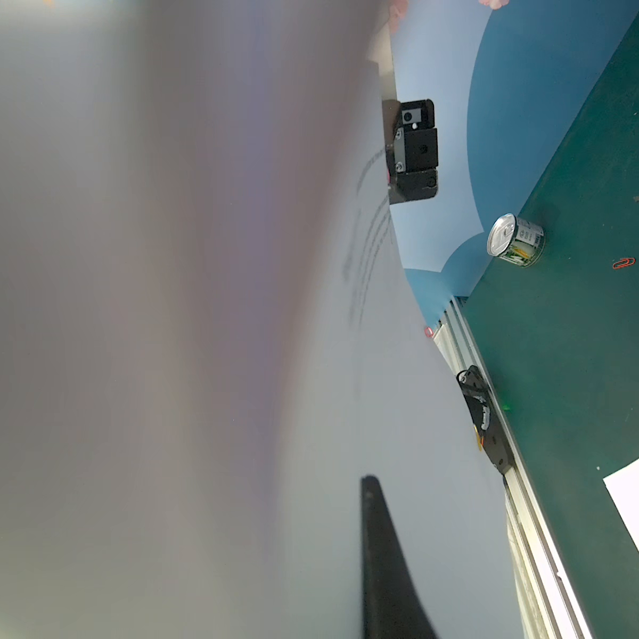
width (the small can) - 4 inches
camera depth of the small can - 24 inches
